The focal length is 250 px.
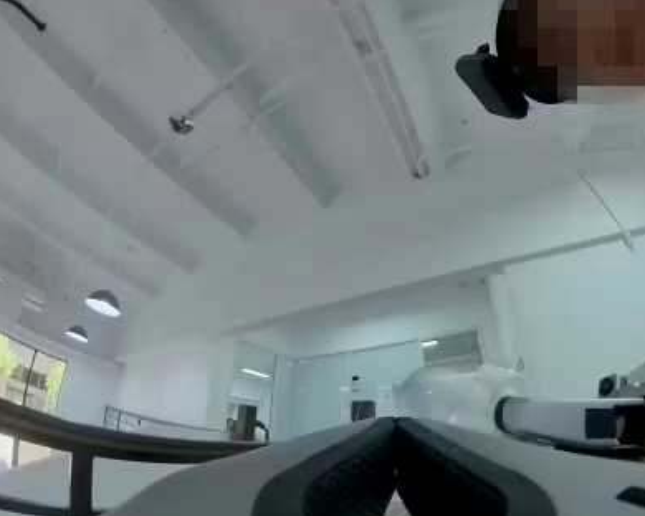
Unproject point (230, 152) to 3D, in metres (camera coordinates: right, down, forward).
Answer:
(-1.244, -1.392, 3.363)

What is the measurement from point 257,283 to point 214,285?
123.2 cm

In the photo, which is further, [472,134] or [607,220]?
[472,134]

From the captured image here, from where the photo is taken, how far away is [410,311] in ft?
14.300

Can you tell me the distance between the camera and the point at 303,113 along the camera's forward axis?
2.819 m

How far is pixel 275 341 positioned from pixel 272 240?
87.01 inches

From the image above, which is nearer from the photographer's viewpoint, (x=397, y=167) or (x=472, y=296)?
(x=397, y=167)

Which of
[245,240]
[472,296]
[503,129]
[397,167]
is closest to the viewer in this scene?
[503,129]

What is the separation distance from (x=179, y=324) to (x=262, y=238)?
7.811 ft

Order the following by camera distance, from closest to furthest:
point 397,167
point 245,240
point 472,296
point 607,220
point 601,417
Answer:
point 601,417, point 607,220, point 397,167, point 472,296, point 245,240

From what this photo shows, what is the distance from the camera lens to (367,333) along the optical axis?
461.8 centimetres

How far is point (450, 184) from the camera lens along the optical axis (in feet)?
8.642

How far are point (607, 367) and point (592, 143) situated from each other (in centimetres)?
252.9

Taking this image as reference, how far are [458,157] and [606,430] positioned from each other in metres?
3.402

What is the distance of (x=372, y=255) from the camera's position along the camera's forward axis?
2.707 metres

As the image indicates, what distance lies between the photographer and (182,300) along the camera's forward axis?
4.994 m

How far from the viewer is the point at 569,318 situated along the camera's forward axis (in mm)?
1302

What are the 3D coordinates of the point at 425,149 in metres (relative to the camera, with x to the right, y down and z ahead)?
(1.103, -1.274, 2.626)

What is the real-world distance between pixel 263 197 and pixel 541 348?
12.938 feet

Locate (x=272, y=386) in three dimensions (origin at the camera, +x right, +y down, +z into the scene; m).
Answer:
(-1.096, 2.473, 4.653)

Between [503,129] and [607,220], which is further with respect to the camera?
[503,129]

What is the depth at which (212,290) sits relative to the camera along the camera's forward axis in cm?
440.5

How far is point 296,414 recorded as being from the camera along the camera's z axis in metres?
4.599
